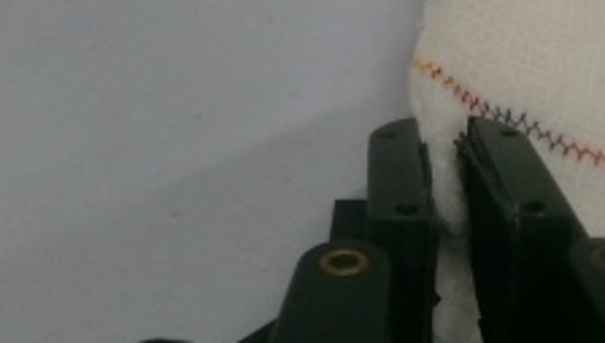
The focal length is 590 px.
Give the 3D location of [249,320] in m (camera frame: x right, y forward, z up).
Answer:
(-0.009, 0.107, -0.026)

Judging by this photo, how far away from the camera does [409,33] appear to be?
0.130 metres

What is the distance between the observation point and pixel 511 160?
0.080 meters

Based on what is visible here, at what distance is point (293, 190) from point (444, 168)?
3.4 centimetres

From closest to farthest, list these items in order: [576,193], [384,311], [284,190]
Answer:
[384,311] → [576,193] → [284,190]

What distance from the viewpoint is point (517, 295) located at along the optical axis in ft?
0.230

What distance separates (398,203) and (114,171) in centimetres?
6.1

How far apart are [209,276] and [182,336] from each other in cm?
1.1

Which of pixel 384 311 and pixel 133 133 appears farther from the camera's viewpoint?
pixel 133 133

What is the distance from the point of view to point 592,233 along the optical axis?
0.088 m

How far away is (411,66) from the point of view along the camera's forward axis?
3.87 inches

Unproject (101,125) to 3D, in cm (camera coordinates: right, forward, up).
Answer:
(-3.8, 11.7, 0.9)

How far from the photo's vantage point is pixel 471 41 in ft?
0.319

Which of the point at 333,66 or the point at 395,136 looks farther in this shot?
the point at 333,66

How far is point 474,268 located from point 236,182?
5.0 cm

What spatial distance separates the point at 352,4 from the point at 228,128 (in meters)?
0.041

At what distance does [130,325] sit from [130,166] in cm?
2.9

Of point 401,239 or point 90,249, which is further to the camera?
point 90,249

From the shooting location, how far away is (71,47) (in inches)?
4.84

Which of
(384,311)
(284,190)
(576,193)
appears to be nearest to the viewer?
(384,311)

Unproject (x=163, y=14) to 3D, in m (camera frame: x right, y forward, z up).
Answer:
(-0.029, 0.127, 0.033)

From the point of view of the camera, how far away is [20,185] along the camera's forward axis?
0.113 m

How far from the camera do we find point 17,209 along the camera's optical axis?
4.37 inches
